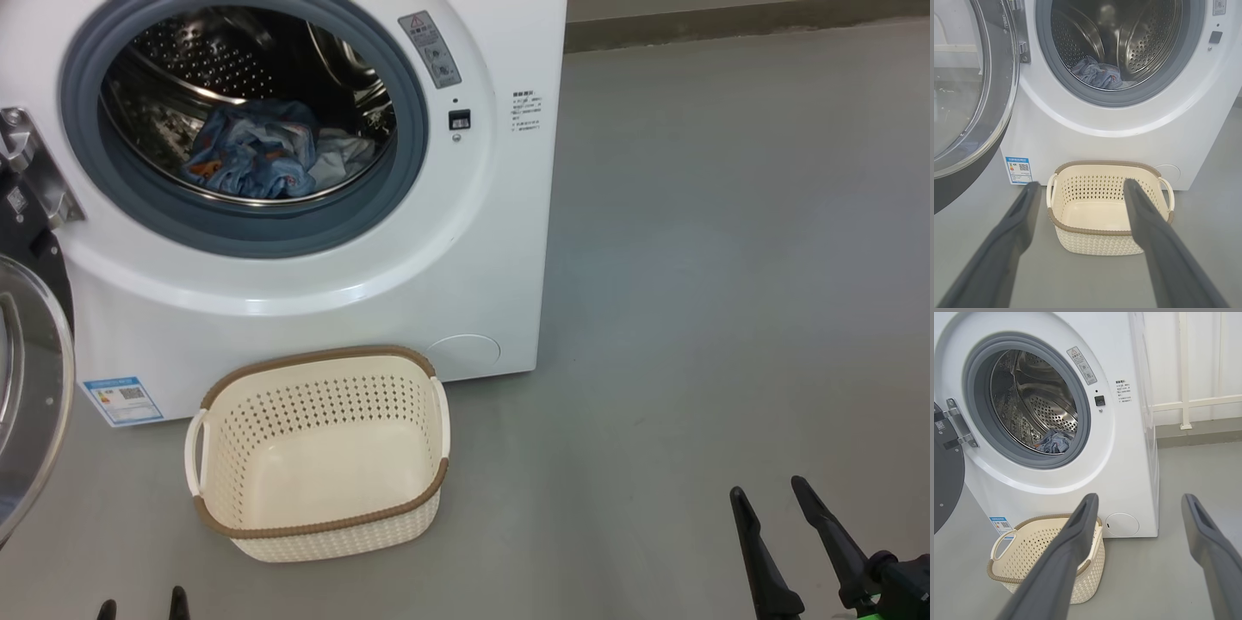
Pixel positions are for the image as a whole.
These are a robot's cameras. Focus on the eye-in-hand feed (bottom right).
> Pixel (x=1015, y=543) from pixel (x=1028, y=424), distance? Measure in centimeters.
Around 43.5 centimeters
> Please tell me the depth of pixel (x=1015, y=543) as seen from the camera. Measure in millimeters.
Around 658 millimeters
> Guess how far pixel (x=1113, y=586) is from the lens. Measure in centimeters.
Around 54.8 centimeters
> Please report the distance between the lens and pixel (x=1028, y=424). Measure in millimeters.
Around 872 millimeters
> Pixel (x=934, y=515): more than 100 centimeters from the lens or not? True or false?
False
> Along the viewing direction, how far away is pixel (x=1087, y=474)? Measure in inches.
Around 23.2 inches
